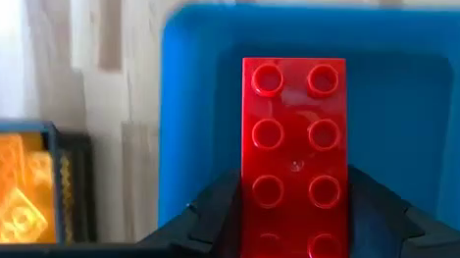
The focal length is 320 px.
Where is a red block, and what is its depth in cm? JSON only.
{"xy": [293, 173], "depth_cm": 9.0}
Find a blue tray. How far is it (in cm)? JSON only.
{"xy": [443, 66], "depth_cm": 21.1}
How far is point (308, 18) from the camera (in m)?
0.165
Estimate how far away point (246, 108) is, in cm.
9.3
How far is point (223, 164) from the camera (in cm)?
24.1
